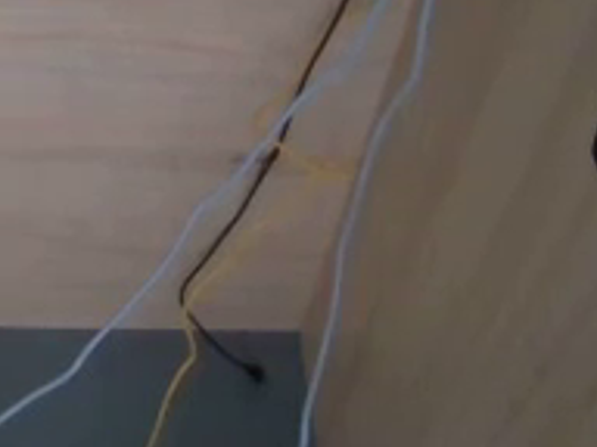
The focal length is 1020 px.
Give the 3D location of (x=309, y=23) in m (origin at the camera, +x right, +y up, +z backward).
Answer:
(0.005, 0.179, -0.926)

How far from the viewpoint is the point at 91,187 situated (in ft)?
3.456

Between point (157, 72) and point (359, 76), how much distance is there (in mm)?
189

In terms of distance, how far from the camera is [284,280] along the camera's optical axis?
120.9cm

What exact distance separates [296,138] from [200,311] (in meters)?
0.299

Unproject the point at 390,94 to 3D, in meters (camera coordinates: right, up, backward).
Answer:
(0.079, 0.120, -0.976)

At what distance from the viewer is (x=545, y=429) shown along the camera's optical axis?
713mm

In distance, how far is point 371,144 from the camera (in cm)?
102.3

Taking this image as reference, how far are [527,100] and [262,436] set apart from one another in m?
0.606

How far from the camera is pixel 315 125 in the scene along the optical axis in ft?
3.352

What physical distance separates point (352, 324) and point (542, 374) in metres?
0.379

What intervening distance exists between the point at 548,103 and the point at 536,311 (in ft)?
0.457

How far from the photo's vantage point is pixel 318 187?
3.583 feet

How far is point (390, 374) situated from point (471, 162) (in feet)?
0.832

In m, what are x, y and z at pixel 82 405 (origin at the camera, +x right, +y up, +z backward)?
(-0.252, -0.209, -1.171)

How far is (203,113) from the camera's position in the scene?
0.994 metres

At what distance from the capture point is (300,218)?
3.703 ft

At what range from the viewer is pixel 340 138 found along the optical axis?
3.417ft
